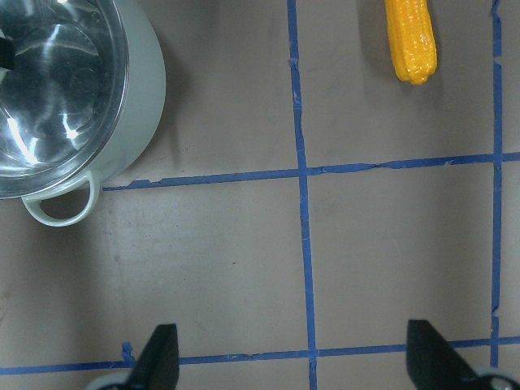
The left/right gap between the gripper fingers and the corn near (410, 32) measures 14.6 cm right.
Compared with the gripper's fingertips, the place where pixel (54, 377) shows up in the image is lower.
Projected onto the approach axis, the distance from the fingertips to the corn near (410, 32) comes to 26.0 cm.
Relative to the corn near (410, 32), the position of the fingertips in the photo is lower.
